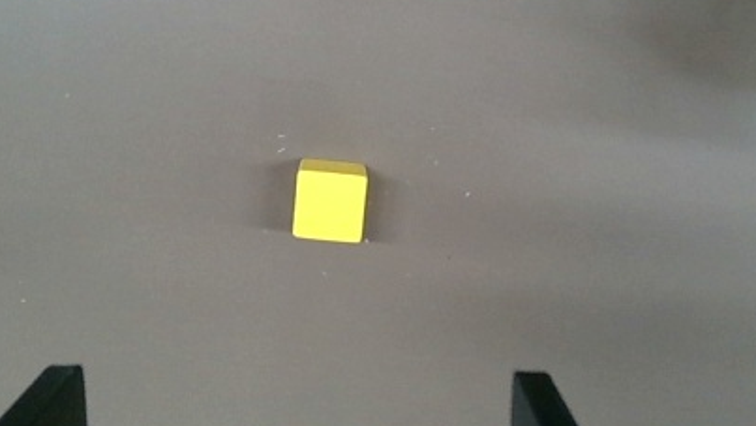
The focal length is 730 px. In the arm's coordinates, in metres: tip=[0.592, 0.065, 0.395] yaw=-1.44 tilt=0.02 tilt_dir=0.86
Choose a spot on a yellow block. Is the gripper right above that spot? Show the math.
Yellow block: pixel (331, 188)
Spot straight below the gripper: (341, 149)
Gap right in the image ≈ -0.007 m
Gap up in the image ≈ -0.021 m
Image right, in the arm's axes = (cos(yaw), sin(yaw)) = (cos(-1.44), sin(-1.44)) = (0.130, -0.991)
Image up, in the arm's axes = (-sin(yaw), cos(yaw)) = (0.991, 0.130)
Move = gap right · image right + gap up · image up = -0.007 · (0.130, -0.991) + (-0.021) · (0.991, 0.130) = (-0.022, 0.004) m
Goal = tip + move = (0.592, 0.065) + (-0.022, 0.004) = (0.570, 0.069) m
Length of the move = √((-0.022)² + 0.004²) = 0.022 m
Lined up (within 0.02 m)? 0.022 ≥ 0.02, so no
